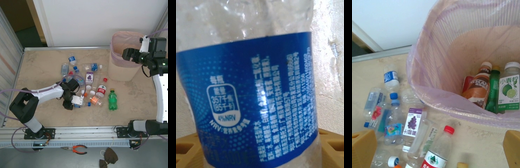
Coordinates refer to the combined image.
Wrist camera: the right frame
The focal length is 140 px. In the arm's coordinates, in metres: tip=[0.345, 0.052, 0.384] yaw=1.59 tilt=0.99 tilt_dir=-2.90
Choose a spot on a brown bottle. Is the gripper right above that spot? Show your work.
Brown bottle: pixel (480, 86)
Where the gripper would land: (480, 154)
Offset right in the image: about 0.028 m
Offset up in the image: about 0.153 m
Image right, in the arm's axes = (cos(yaw), sin(yaw)) = (cos(1.59), sin(1.59)) = (-0.019, 1.000)
Image up, in the arm's axes = (-sin(yaw), cos(yaw)) = (-1.000, -0.019)
Move = offset right * image right + offset up * image up = 0.028 * (-0.019, 1.000) + 0.153 * (-1.000, -0.019) = (-0.154, 0.025) m
Target = tip + move = (0.345, 0.052) + (-0.154, 0.025) = (0.191, 0.077) m
Distance to move = sqrt((-0.154)^2 + 0.025^2) = 0.156 m
Lined up (within 0.02 m)? 0.156 >= 0.02, so no
